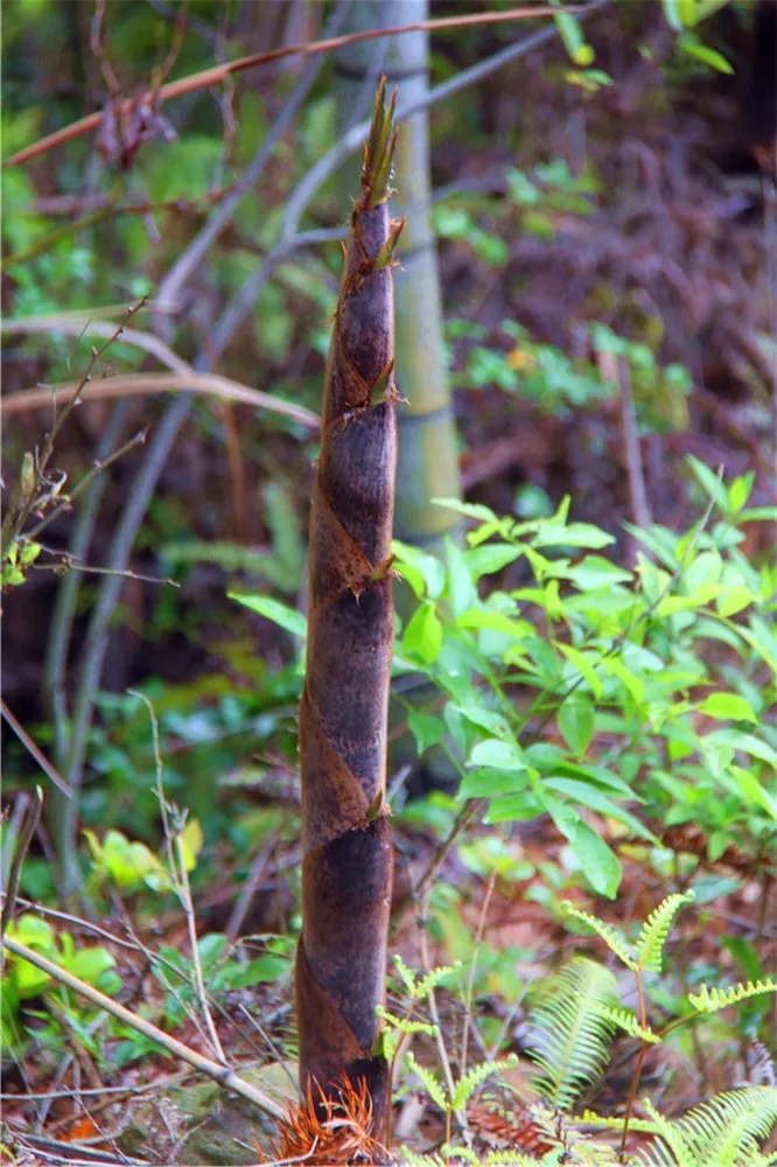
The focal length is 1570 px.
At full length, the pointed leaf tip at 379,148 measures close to 11 cm.
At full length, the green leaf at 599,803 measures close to 12 cm.
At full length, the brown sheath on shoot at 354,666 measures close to 88 cm.
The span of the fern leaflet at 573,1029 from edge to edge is 8 cm.
